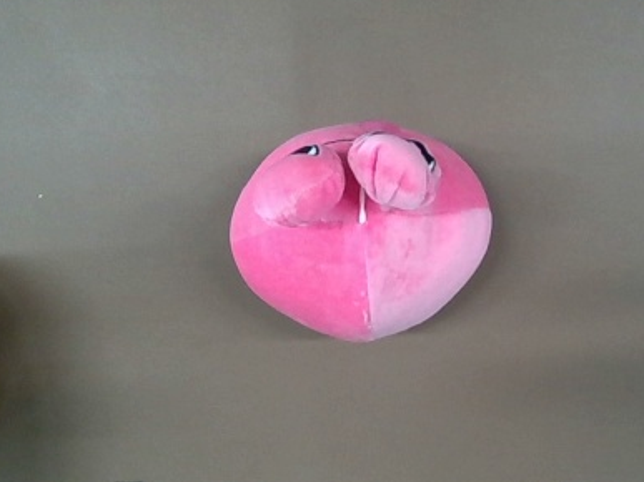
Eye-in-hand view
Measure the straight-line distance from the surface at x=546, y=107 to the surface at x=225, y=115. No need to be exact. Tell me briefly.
Around 10 inches.
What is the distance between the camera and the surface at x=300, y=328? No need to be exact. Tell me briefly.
Somewhere near 22 inches.
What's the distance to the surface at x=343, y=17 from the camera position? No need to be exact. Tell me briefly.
About 20 inches from the camera.
